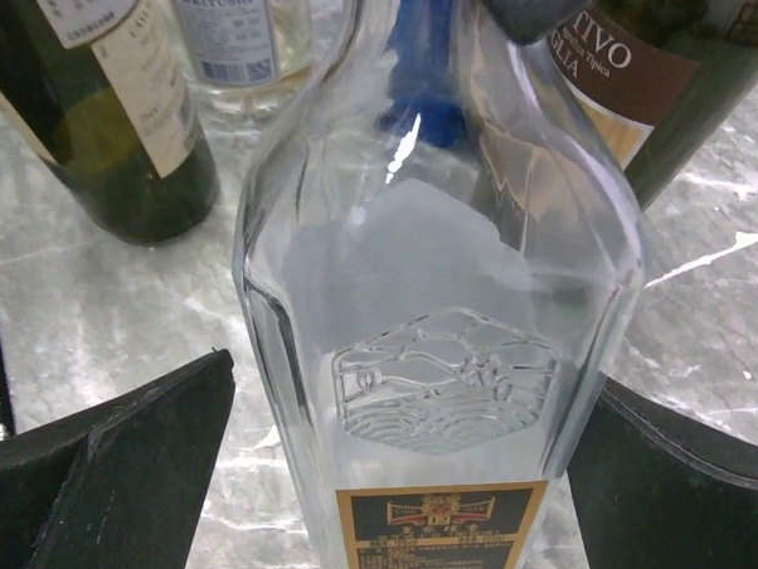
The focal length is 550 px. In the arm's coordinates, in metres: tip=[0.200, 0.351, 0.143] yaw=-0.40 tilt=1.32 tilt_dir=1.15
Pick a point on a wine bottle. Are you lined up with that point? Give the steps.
Wine bottle: at (72, 62)
Going straight down, the gripper lands at: (389, 368)
Offset right in the image ~ -0.114 m
Offset up in the image ~ 0.109 m
Image right, in the arm's axes = (cos(yaw), sin(yaw)) = (cos(-0.40), sin(-0.40)) = (0.921, -0.389)
Image up, in the arm's axes = (-sin(yaw), cos(yaw)) = (0.389, 0.921)
Move = offset right * image right + offset up * image up = -0.114 * (0.921, -0.389) + 0.109 * (0.389, 0.921) = (-0.063, 0.145) m
Goal = tip + move = (0.200, 0.351) + (-0.063, 0.145) = (0.137, 0.496) m
Length of the move = sqrt((-0.063)**2 + 0.145**2) = 0.158 m
Lined up (within 0.02 m)? 0.158 >= 0.02, so no
